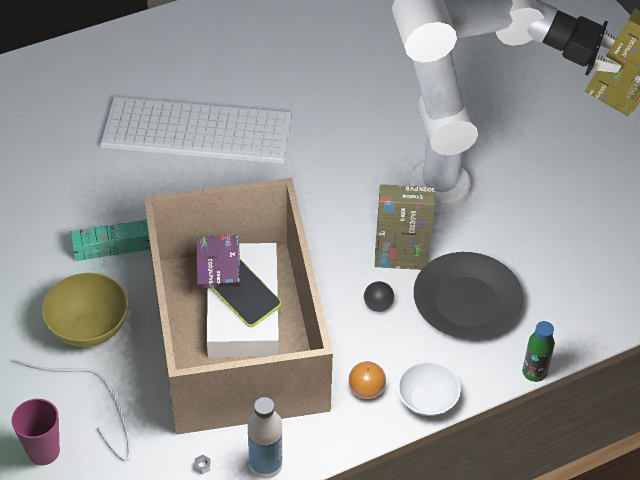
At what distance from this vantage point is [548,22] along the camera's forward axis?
8.044 ft

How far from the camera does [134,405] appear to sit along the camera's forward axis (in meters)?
2.35

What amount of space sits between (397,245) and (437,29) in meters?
0.42

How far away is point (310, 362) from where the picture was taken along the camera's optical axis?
7.293 feet

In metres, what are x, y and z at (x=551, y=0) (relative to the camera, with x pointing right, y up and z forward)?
(0.499, 0.516, 3.018)

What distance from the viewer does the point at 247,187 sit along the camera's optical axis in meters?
2.44

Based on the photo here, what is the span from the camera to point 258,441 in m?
2.18

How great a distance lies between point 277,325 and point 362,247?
10.58 inches

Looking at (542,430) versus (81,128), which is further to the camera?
(542,430)

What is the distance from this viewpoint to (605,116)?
9.177 feet

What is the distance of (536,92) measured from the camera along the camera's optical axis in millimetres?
2838

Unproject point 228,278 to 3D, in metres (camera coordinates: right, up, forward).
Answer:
(-0.157, -0.066, 2.402)

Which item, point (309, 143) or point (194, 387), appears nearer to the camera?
point (194, 387)

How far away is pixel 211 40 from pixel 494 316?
2.918 ft

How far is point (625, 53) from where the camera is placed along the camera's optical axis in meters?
2.45

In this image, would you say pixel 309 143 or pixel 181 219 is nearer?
pixel 181 219

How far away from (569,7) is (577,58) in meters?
0.57
